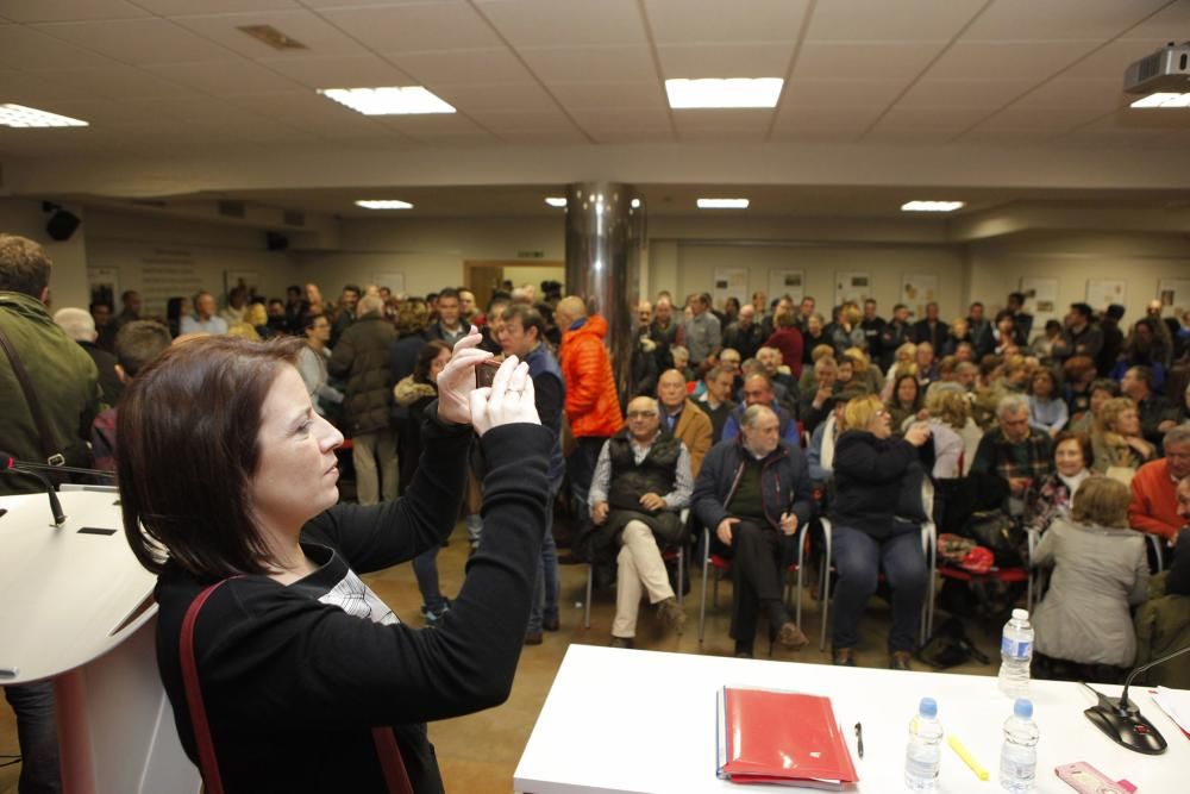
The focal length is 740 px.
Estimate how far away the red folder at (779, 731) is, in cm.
147.3
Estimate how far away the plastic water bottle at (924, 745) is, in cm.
141.4
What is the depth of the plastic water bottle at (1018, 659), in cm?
173.5
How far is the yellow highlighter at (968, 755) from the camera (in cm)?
149.6
